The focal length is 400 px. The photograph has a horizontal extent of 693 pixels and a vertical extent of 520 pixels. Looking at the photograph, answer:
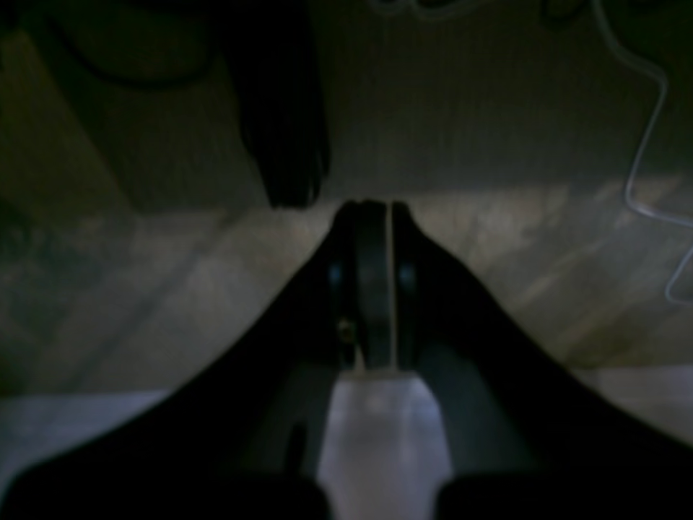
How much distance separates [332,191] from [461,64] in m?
0.29

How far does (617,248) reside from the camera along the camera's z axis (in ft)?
2.58

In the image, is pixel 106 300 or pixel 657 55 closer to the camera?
pixel 657 55

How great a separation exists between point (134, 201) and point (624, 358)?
1305 millimetres

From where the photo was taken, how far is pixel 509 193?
2.305ft

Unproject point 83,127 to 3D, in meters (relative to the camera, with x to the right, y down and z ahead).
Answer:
(-0.418, -0.212, 0.676)

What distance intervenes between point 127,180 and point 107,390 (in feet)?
2.66

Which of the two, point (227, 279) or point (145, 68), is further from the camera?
point (227, 279)

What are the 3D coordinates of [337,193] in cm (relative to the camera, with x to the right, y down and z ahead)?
(-1.4, -12.0, 72.0)

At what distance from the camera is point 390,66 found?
56.0cm

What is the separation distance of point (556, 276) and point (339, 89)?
62.2cm

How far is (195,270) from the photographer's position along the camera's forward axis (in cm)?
89.5

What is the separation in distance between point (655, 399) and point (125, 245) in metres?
1.50

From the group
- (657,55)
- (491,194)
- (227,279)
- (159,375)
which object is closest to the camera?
(657,55)

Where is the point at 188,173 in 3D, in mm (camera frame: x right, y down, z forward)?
(-274, -152, 727)

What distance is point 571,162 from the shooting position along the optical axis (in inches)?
25.69

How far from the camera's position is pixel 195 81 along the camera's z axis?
61.4 cm

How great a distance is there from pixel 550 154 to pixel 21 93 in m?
0.84

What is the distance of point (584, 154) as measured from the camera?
640mm

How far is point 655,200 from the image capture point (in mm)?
702

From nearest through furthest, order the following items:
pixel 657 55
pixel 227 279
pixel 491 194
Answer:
pixel 657 55 < pixel 491 194 < pixel 227 279

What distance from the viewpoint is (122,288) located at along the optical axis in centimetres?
94.2

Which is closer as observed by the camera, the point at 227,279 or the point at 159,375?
the point at 227,279
